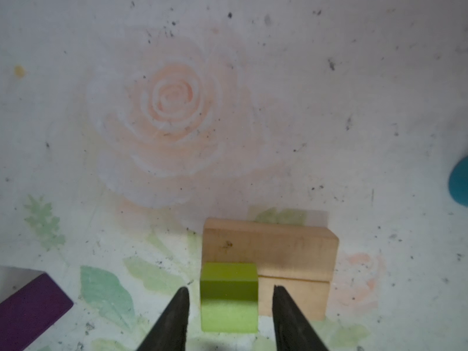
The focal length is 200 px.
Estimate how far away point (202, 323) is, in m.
0.10
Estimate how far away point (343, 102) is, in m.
0.11
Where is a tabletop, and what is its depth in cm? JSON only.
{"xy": [259, 91], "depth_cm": 10.8}
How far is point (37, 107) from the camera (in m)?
0.11
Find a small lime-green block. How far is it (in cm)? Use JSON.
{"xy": [229, 316], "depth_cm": 10.0}
